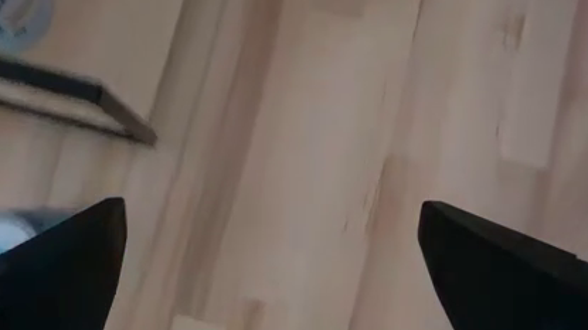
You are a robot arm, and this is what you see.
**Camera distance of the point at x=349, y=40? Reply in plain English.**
The distance between the lens and the point at x=349, y=40 is 387 millimeters.

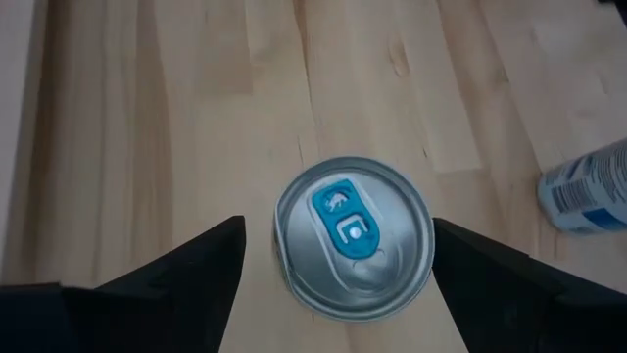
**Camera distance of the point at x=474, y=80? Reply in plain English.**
The distance between the lens and the point at x=474, y=80 is 286 millimeters.

